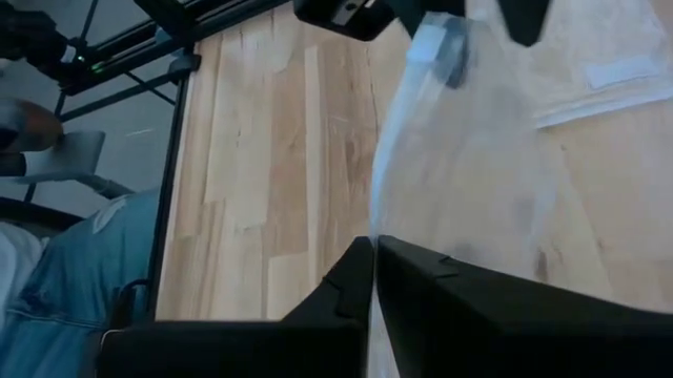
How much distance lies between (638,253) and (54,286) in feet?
2.39

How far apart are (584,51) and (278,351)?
0.35m

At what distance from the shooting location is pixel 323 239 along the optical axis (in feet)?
1.03

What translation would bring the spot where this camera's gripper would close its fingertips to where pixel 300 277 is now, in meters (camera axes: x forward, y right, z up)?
(0.201, -0.045, -0.060)

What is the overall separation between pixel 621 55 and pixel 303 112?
0.29 metres

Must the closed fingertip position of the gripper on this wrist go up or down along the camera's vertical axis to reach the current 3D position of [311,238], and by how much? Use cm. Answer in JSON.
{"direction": "down", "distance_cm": 2.6}

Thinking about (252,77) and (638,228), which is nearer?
(638,228)

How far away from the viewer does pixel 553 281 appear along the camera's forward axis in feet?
0.77

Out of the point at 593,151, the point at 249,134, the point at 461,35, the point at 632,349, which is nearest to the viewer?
the point at 632,349

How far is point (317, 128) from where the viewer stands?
0.36 meters

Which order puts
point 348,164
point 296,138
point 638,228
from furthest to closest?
1. point 296,138
2. point 348,164
3. point 638,228

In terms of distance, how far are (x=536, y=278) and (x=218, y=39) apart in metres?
0.49

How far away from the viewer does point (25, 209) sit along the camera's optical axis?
65.5cm

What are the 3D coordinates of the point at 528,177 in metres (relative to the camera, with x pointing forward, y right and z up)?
(0.260, 0.146, 0.010)

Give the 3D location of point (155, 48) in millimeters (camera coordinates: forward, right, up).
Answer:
(511, -277, 216)

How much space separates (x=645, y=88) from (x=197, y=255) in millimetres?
425

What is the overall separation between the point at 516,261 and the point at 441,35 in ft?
0.60

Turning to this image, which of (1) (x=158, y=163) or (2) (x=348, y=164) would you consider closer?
(2) (x=348, y=164)

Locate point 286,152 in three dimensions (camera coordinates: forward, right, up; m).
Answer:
(0.368, -0.056, 0.042)

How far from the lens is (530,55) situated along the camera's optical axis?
0.973ft

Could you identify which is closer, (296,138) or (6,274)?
(296,138)

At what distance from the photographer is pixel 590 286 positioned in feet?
0.74

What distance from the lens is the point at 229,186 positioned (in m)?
0.38

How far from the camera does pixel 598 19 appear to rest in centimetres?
28.4

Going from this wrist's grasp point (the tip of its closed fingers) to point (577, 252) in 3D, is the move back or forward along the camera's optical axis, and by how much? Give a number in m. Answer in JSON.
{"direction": "forward", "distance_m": 0.126}

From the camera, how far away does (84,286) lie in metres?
0.51

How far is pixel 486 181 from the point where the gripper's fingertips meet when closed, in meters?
0.17
